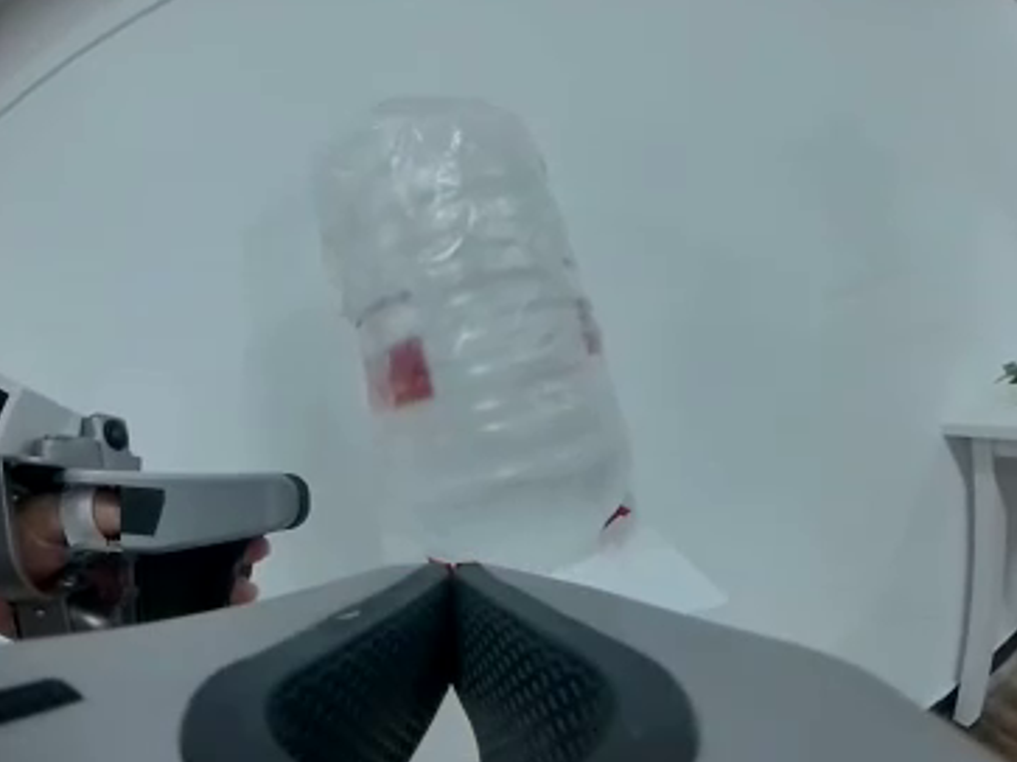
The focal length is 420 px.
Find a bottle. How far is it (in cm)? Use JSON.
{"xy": [502, 449], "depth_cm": 35.9}
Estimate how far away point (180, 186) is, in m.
0.693
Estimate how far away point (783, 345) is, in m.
0.603
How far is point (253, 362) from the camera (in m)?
0.646
